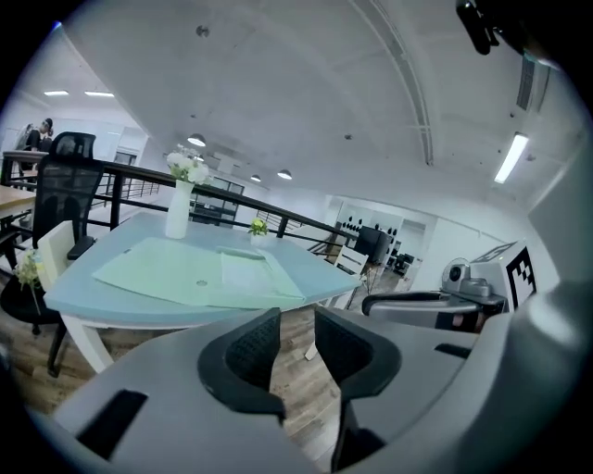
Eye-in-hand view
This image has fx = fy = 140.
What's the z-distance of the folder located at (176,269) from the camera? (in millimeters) 313 mm
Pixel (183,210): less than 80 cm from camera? yes
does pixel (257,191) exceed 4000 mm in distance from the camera yes
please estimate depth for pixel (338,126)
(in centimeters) 283.5 cm
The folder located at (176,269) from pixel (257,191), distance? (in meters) 7.014 m
